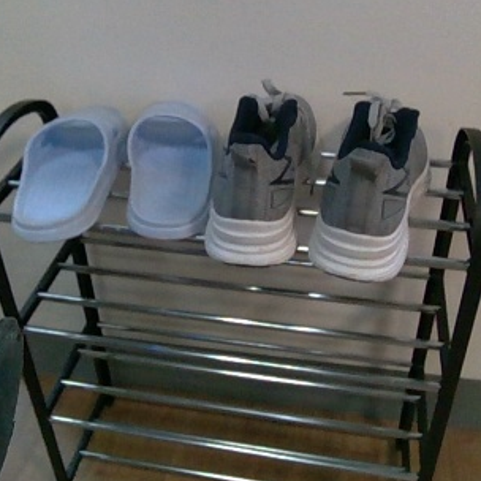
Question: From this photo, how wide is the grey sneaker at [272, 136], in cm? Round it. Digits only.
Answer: 6

